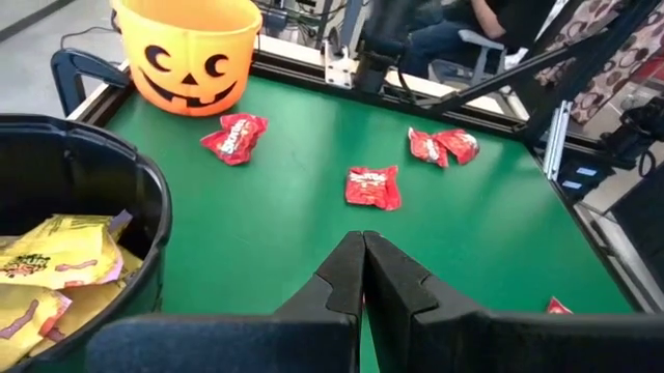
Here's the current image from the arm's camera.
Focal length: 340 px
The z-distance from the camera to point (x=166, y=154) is 41cm.
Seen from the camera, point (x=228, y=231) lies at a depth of 36cm.
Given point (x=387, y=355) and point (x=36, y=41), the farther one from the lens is point (x=36, y=41).
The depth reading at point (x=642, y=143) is 70cm.
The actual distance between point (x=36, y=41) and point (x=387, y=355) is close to 266cm.
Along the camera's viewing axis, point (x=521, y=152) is 67cm out.
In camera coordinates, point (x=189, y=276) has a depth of 32cm.
